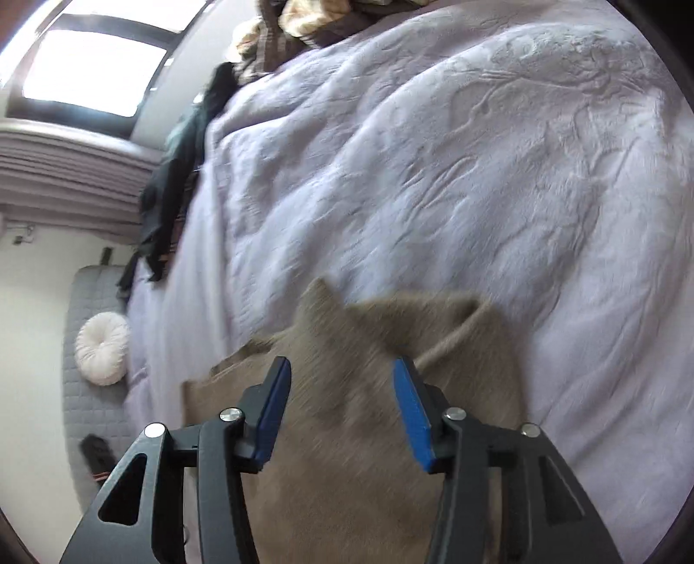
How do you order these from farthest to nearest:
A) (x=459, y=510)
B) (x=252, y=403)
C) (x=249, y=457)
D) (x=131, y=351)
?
(x=131, y=351) → (x=252, y=403) → (x=249, y=457) → (x=459, y=510)

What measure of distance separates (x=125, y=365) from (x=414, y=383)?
1.295 metres

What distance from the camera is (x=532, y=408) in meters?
0.098

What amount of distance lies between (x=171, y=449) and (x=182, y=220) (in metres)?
0.604

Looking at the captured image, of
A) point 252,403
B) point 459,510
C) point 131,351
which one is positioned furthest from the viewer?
point 131,351

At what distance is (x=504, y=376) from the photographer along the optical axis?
11.2 cm

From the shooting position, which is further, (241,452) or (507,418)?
(507,418)

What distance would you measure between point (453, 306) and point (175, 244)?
608mm

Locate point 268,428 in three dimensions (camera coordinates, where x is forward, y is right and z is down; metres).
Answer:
(0.074, -0.023, 0.042)

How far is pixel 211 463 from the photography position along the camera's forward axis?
0.049 m

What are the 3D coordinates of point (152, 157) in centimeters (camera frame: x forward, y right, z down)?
(114.2, -114.1, -81.4)

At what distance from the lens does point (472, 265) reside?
0.449ft

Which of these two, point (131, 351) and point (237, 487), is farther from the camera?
point (131, 351)

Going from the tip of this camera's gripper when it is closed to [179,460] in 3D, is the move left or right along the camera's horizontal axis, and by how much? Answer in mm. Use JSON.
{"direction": "left", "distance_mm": 49}

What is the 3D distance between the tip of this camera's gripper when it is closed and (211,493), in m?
0.094

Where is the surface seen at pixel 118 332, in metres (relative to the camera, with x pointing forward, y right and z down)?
(0.901, -1.031, 0.176)

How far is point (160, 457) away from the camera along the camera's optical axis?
48 mm

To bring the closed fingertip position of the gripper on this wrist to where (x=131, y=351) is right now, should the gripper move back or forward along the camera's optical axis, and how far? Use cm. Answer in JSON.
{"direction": "forward", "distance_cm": 76.1}

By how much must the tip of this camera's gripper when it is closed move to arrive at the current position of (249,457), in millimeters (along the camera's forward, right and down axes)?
(-71, -26, 6)

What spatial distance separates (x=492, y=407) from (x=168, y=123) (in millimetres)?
1912

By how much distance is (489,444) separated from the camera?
0.057 meters

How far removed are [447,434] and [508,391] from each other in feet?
0.223

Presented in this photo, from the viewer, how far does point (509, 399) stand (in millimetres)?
107

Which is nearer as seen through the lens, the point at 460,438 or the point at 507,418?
the point at 460,438

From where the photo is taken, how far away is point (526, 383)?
104mm

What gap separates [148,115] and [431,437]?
1920 mm

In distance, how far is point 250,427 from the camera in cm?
6.8
